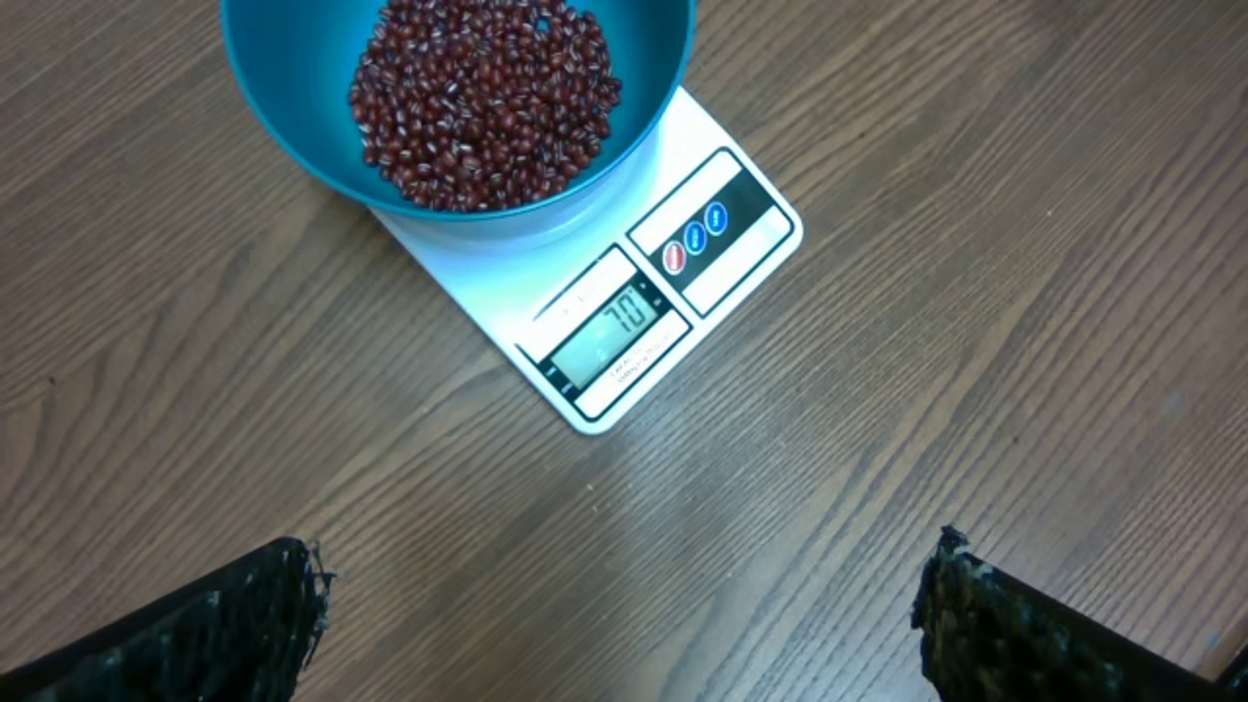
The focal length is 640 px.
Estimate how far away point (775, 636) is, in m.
0.306
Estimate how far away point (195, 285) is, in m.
0.306
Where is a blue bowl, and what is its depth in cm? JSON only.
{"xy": [297, 39], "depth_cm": 25.0}
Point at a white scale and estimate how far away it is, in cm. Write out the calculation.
Location: (595, 281)
Edges: (483, 328), (708, 118)
Size in the image = √((708 − 483)² + (328 − 118)²) = 308 px
True size ≈ 14.9 cm
Distance from the camera = focal length × true size / size in the image = 640 × 14.9 / 308 = 31.0 cm
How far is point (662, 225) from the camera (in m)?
0.304
